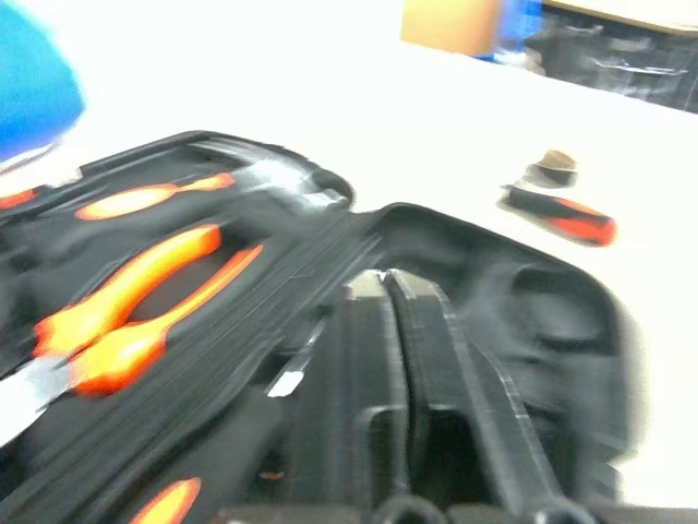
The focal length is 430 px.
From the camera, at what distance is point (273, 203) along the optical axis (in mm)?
231

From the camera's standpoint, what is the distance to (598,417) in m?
0.155

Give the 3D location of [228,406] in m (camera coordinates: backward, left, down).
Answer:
(-0.140, 0.038, 0.046)

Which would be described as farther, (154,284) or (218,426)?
(154,284)

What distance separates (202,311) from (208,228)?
5.3 cm

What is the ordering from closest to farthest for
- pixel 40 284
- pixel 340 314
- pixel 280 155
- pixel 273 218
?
pixel 340 314, pixel 40 284, pixel 273 218, pixel 280 155

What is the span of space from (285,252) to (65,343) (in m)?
0.091

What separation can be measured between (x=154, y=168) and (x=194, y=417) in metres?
0.157

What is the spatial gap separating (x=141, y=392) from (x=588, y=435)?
5.97 inches

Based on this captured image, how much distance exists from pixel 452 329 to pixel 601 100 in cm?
59.7

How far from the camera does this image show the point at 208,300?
169mm

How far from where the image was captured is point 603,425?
0.152m

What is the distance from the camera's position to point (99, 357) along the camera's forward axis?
0.143m

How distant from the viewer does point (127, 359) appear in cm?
14.3

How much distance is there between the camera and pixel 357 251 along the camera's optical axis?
207mm

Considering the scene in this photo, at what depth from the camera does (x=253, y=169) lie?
0.836ft

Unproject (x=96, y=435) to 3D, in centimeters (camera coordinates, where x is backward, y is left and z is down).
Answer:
(-12.5, 7.3, 5.0)

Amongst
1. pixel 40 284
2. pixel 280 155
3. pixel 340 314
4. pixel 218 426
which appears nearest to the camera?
pixel 340 314

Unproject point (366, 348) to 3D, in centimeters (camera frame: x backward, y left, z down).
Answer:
(-6.5, -0.3, 1.3)

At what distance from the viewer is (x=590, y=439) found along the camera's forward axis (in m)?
0.149

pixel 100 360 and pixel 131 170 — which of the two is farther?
pixel 131 170

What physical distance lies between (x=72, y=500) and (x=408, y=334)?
105 millimetres

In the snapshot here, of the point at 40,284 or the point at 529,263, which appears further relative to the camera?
the point at 529,263
